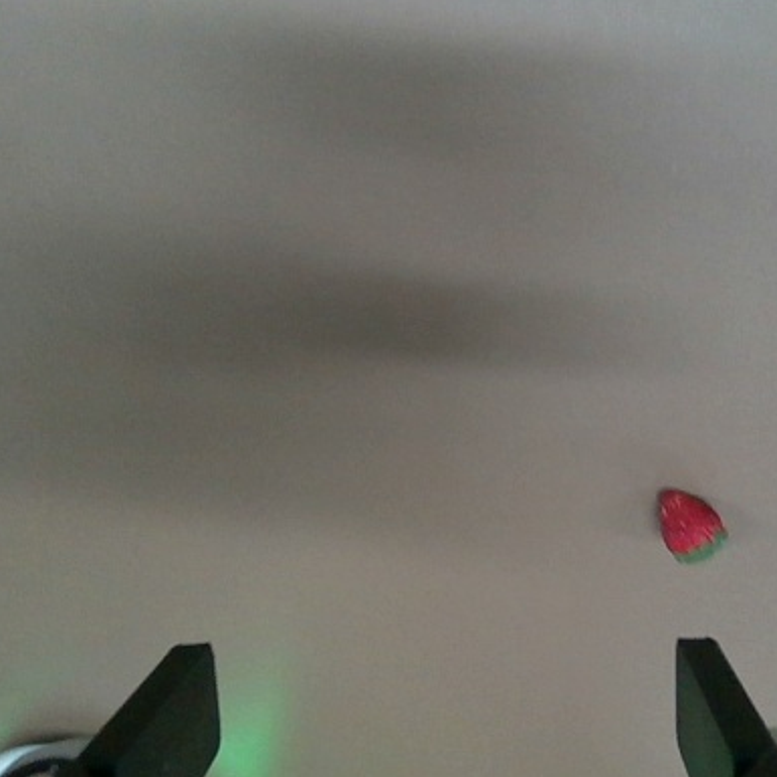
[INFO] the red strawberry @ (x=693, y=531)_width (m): 0.038
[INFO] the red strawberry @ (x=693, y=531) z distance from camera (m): 0.386
